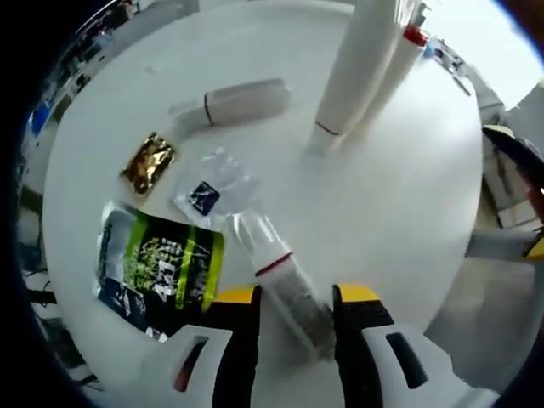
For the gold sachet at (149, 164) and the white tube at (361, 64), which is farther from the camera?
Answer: the gold sachet
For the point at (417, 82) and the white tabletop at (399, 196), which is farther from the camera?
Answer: the point at (417, 82)
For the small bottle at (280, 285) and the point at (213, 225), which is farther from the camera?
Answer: the point at (213, 225)
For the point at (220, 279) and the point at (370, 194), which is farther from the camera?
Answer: the point at (370, 194)
